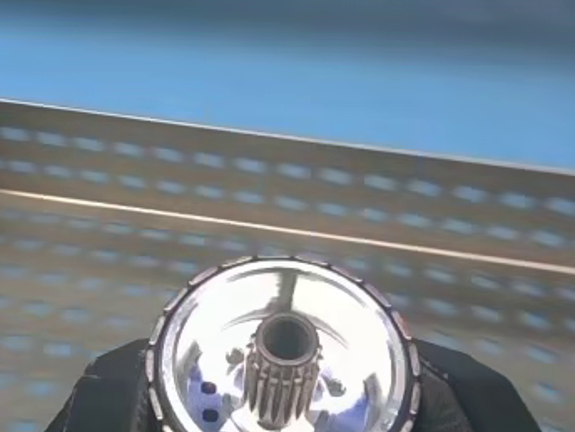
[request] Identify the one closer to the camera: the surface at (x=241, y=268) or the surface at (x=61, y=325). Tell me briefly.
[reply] The surface at (x=241, y=268) is closer to the camera.
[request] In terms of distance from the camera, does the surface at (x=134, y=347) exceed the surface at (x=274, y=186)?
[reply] no
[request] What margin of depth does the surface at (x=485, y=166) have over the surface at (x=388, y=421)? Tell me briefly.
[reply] 16.4 cm more distance.
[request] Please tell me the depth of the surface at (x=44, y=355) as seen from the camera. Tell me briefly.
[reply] Roughly 20.6 cm from the viewpoint.
